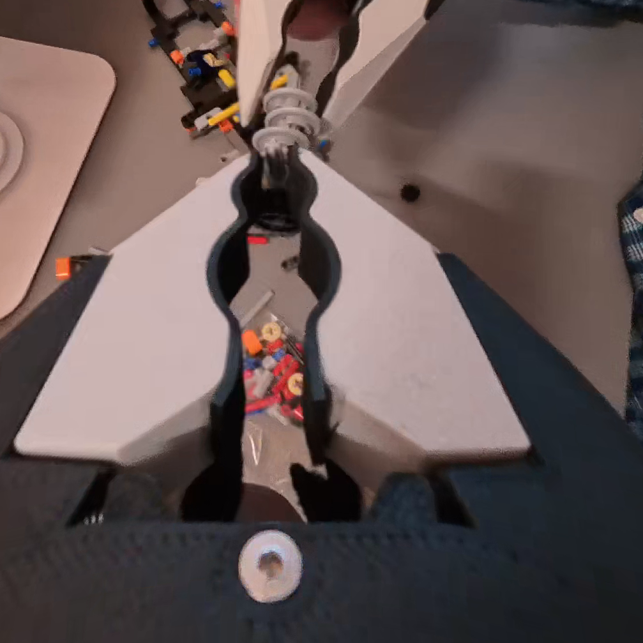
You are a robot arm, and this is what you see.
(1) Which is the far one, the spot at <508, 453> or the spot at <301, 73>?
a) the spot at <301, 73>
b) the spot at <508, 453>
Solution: a)
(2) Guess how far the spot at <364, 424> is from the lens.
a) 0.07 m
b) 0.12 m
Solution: a)
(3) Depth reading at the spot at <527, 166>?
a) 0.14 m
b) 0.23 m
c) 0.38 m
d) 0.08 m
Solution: c)
